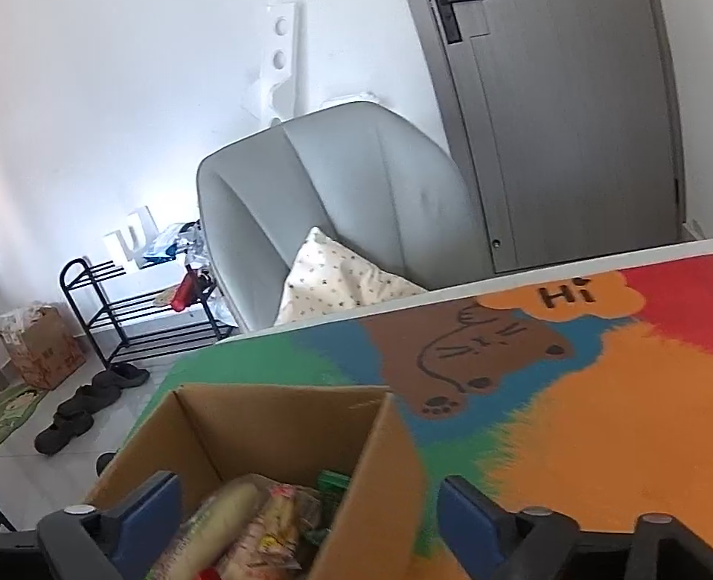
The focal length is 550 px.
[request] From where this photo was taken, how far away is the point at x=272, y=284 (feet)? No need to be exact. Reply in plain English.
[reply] Looks like 3 feet.
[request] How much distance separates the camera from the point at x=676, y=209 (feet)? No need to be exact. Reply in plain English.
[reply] 6 feet from the camera.
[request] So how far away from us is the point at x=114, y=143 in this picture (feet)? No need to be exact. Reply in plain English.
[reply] Looks like 7 feet.
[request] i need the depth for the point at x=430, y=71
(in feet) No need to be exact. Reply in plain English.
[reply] I'd estimate 6 feet.
